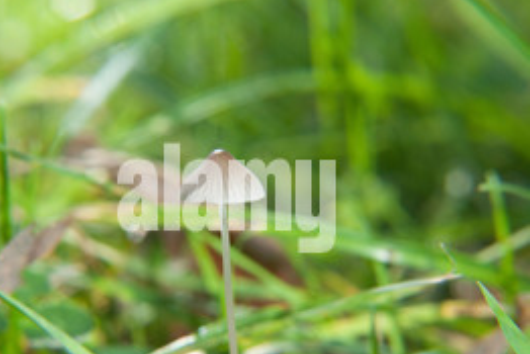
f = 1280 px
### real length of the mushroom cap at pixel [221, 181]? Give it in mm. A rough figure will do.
Approx. 13 millimetres

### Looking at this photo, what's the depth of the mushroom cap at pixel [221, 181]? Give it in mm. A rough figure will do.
Approx. 202 millimetres

